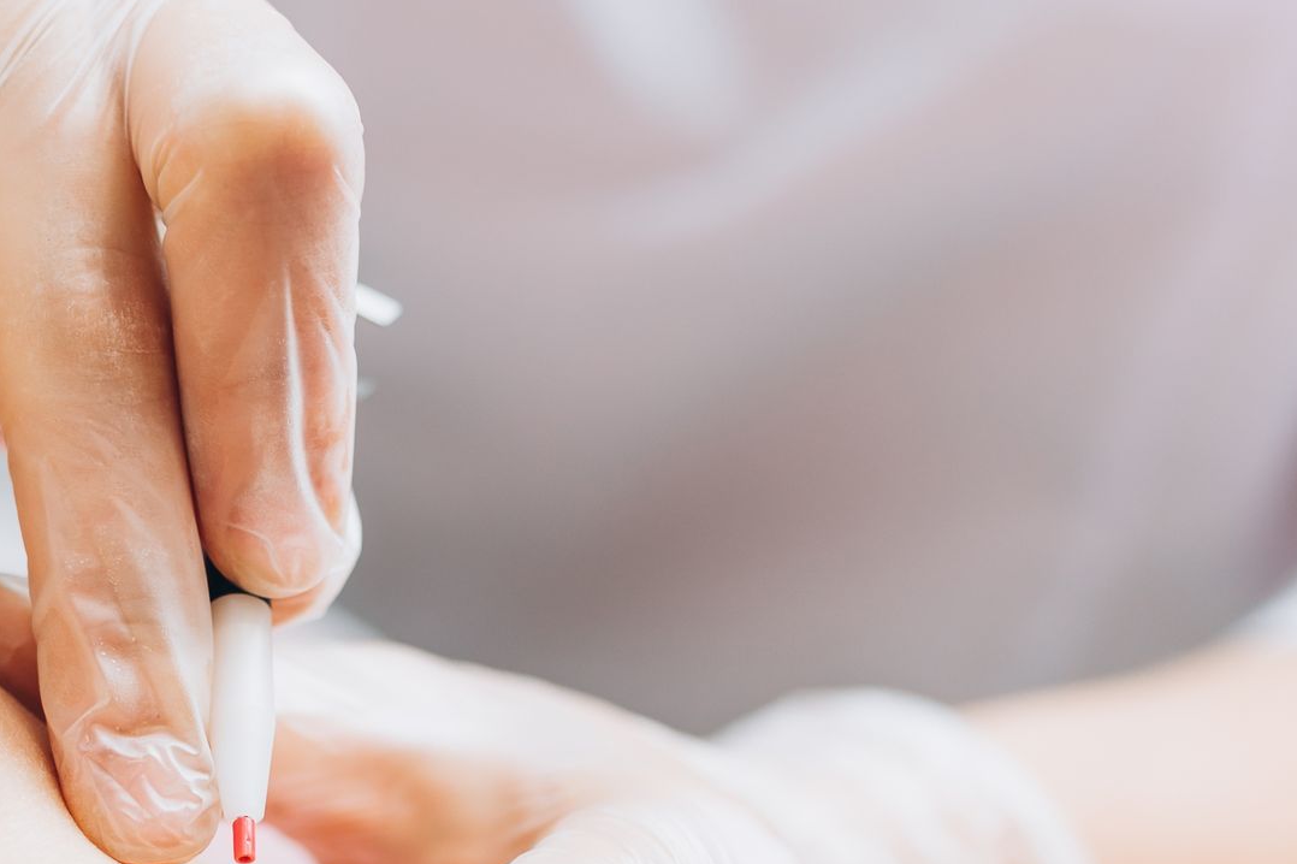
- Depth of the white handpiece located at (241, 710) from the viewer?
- 309 mm.
